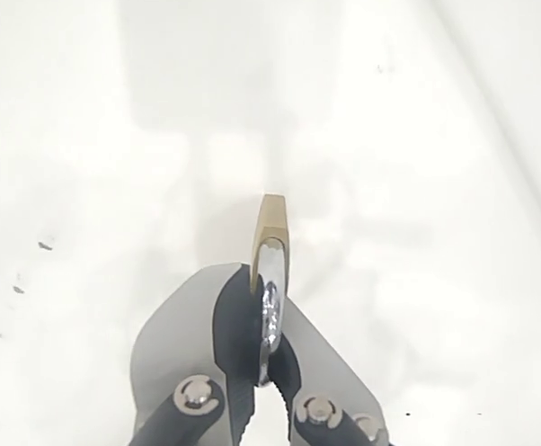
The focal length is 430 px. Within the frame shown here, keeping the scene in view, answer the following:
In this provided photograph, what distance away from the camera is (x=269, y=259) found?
12.1 centimetres

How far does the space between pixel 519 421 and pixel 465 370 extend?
0.06 metres

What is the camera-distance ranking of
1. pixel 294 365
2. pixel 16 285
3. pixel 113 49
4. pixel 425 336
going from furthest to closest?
pixel 425 336 > pixel 16 285 > pixel 113 49 > pixel 294 365

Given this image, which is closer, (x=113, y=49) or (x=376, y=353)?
(x=113, y=49)

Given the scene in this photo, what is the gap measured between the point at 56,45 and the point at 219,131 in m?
0.06

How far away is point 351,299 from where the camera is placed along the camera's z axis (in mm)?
180

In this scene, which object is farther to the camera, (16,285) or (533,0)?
(16,285)

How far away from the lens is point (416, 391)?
202mm

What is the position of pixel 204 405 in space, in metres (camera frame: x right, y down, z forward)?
(-0.013, 0.036, 0.081)

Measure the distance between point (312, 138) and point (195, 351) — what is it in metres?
0.09

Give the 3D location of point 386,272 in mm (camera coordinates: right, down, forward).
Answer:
(48, 20, 177)

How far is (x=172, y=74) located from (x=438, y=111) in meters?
0.09

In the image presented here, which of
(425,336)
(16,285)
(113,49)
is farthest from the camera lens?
(425,336)

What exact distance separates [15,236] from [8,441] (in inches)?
4.44

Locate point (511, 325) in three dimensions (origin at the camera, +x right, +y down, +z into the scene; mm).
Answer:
(112, 46, 192)

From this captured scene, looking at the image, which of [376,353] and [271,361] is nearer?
[271,361]

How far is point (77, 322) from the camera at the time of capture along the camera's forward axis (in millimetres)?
175

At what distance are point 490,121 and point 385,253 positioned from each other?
59 mm

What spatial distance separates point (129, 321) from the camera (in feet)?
0.58

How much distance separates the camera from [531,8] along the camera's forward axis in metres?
0.15

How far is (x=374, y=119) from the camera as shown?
0.511ft

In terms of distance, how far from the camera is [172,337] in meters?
0.10

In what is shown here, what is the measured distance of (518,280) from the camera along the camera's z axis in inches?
7.23
